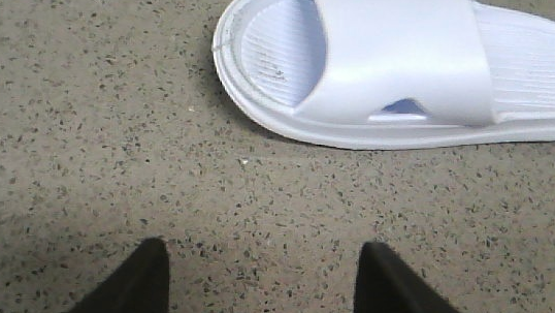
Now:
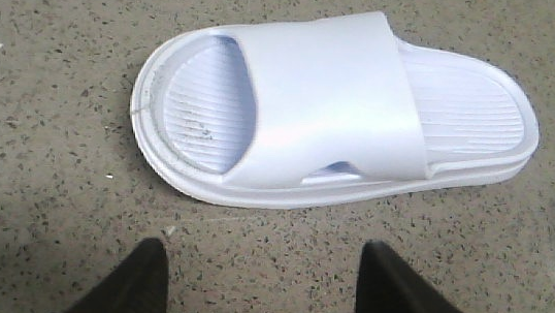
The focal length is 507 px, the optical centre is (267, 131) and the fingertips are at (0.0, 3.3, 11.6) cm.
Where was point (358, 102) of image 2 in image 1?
[425, 43]
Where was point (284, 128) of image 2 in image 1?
[352, 65]
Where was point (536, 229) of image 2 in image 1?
out of view
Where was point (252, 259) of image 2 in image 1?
[319, 192]
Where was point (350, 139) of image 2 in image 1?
[417, 76]
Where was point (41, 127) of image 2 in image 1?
[135, 65]
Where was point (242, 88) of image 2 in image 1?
[312, 37]
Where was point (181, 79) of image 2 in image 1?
[257, 25]
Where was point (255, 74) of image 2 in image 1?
[326, 17]
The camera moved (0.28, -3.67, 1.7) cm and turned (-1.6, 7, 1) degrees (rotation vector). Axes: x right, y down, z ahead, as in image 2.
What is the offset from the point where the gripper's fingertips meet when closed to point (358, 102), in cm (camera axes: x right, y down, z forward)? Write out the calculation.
Same point in image 1: (425, 43)
Lens distortion: small
Corrected for the turn = (425, 43) rotated by (1.6, -7, -1) degrees = (358, 29)
Parallax in y = 29 - 102 = -73 px
Pixels from centre = 29 - 131 = -102 px
Depth = (focal length * move down - pixels from centre * move ahead) / parallax = (507 * (-3.67) - (-102) * 1.7) / (-73) = (-1860.69 - (-173.4)) / (-73) = -1687.29 / (-73) = 23.1 cm
Right of the camera = (x - centre x) * depth / focal length = (358 - 267) * 23.1 / 507 = 4.1 cm
Down from the camera = (y - centre y) * depth / focal length = (102 - 131) * 23.1 / 507 = -1.3 cm
Offset = (right, down, depth) - fingertips = (4.1, -1.3, 23.1) - (0.0, 3.3, 11.6) = (4.1, -4.6, 11.5) cm
Between the fingers? no
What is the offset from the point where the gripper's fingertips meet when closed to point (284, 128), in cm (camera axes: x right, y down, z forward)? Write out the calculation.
Same point in image 1: (352, 65)
Lens distortion: small
Corrected for the turn = (352, 65) rotated by (1.6, -7, -1) degrees = (288, 51)
Parallax in y = 51 - 128 = -77 px
Pixels from centre = 51 - 131 = -80 px
Depth = (focal length * move down - pixels from centre * move ahead) / parallax = (507 * (-3.67) - (-80) * 1.7) / (-77) = (-1860.69 - (-136)) / (-77) = -1724.69 / (-77) = 22.4 cm
Right of the camera = (x - centre x) * depth / focal length = (284 - 267) * 22.4 / 507 = 0.8 cm
Down from the camera = (y - centre y) * depth / focal length = (128 - 131) * 22.4 / 507 = -0.1 cm
Offset = (right, down, depth) - fingertips = (0.8, -0.1, 22.4) - (0.0, 3.3, 11.6) = (0.8, -3.4, 10.8) cm
Between the fingers? no
